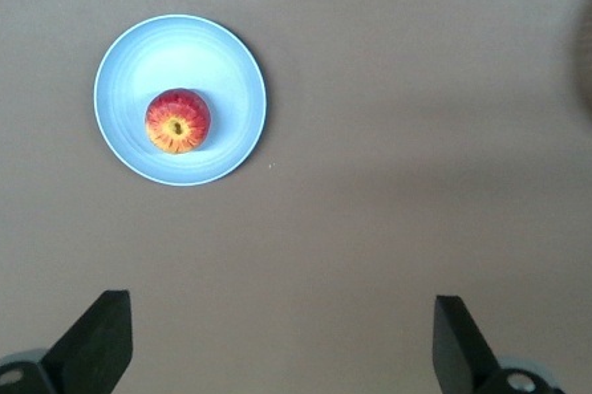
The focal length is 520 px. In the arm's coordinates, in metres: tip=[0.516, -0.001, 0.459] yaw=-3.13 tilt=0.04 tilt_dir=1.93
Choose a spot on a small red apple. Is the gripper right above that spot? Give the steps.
Small red apple: pixel (177, 121)
Going straight down, the gripper lands at: (302, 133)
Gap right in the picture ≈ -0.134 m
Gap up in the picture ≈ 0.026 m
Picture right, in the arm's axes = (cos(yaw), sin(yaw)) = (cos(-3.13), sin(-3.13)) = (-1.000, -0.012)
Picture up, in the arm's axes = (-sin(yaw), cos(yaw)) = (0.012, -1.000)
Move = gap right · picture right + gap up · picture up = -0.134 · (-1.000, -0.012) + 0.026 · (0.012, -1.000) = (0.134, -0.024) m
Target = tip + move = (0.516, -0.001) + (0.134, -0.024) = (0.650, -0.025) m
Distance to move = √(0.134² + (-0.024)²) = 0.136 m
Lined up (within 0.02 m)? 0.136 ≥ 0.02, so no
